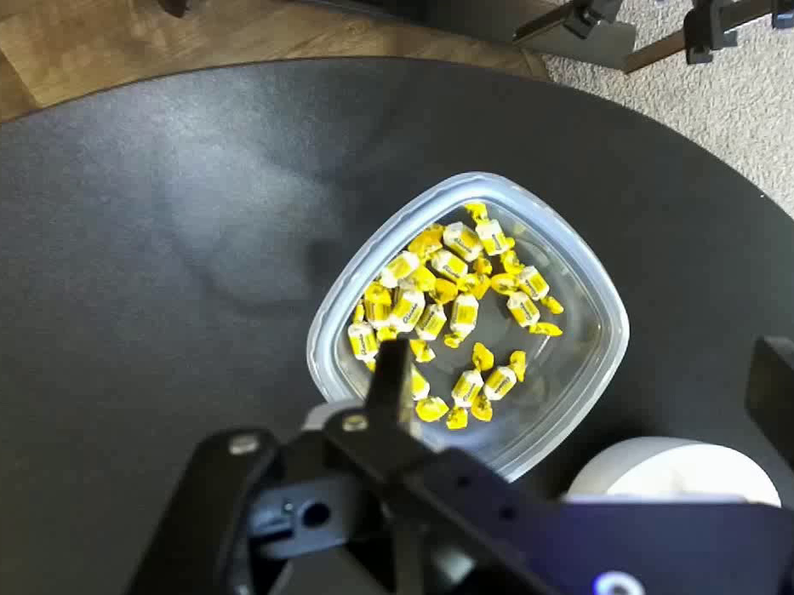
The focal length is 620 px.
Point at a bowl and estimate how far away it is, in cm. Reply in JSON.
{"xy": [613, 466], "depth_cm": 43.3}
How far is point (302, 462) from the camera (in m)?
0.11
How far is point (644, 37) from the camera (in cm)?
119.3
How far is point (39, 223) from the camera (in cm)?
36.8
